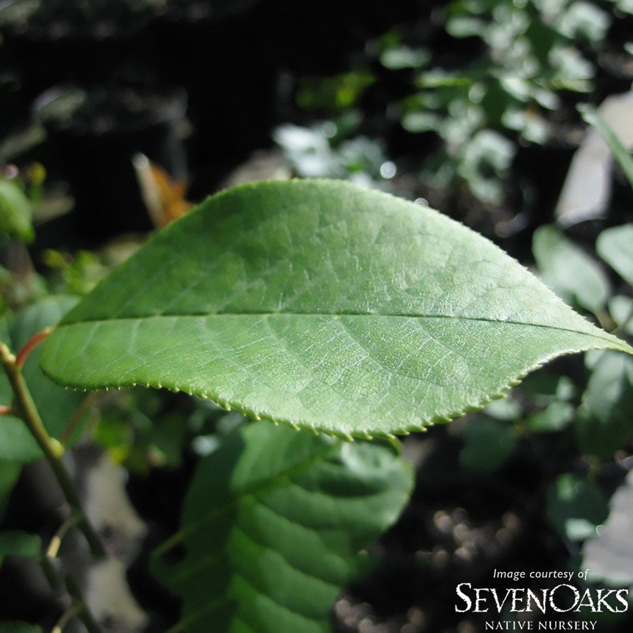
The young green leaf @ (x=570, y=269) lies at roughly 18.3 centimeters from the camera.
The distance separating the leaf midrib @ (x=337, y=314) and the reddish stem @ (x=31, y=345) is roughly 4.7 centimeters.
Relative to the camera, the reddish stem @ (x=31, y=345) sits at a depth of 13.4 centimeters.
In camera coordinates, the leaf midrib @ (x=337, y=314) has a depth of 11.5 centimeters.
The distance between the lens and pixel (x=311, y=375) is 11.0 centimeters.
